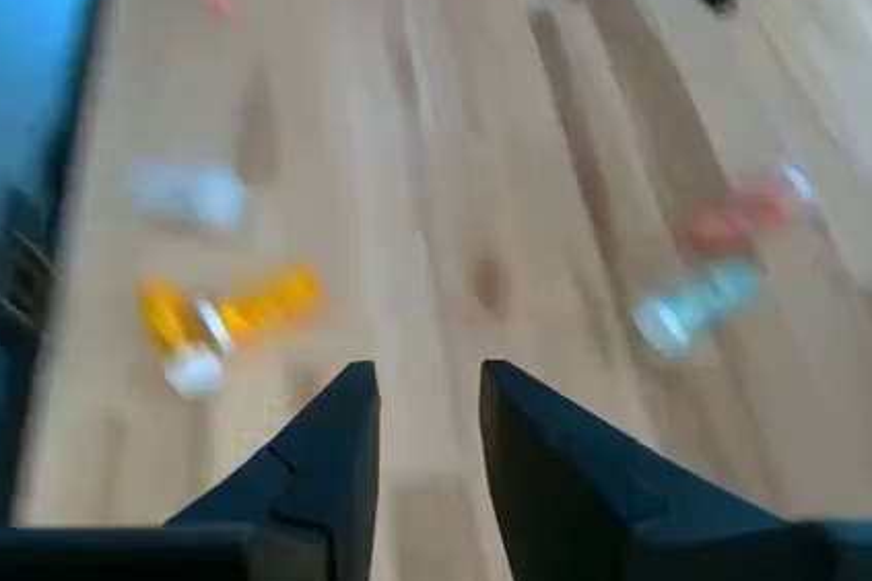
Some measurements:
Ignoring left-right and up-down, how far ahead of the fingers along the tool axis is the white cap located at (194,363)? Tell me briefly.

The white cap located at (194,363): 216 mm.

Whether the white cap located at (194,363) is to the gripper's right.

no

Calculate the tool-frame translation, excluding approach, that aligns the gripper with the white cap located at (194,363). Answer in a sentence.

The gripper should go 107 mm left and 111 mm down.

